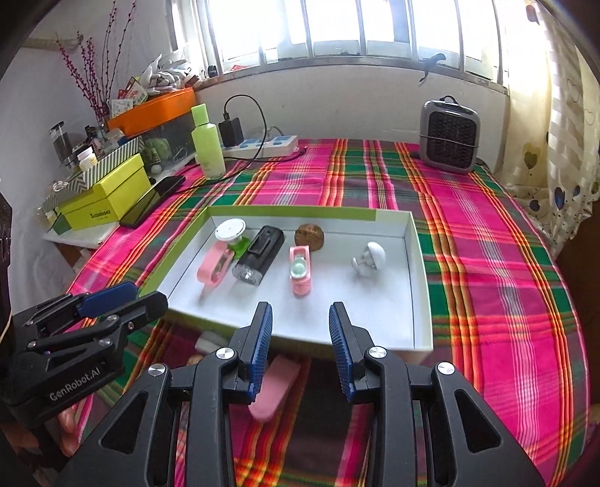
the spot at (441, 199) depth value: 0.287 meters
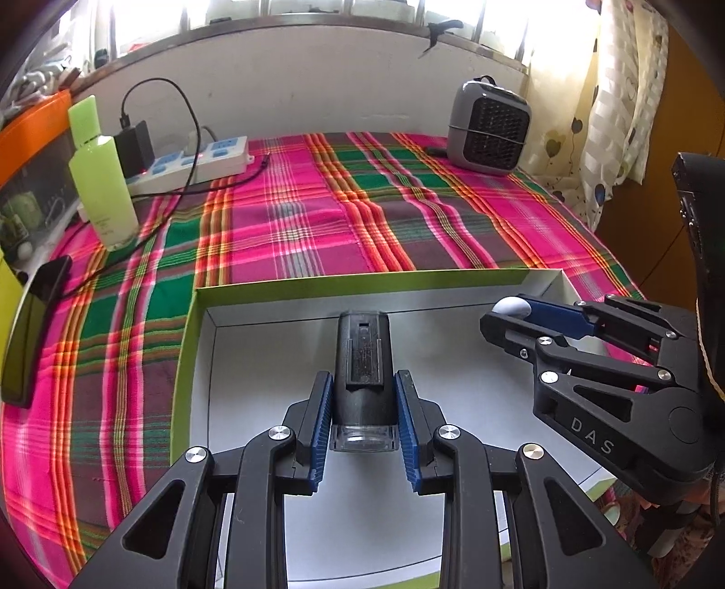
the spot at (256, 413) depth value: 0.127 meters
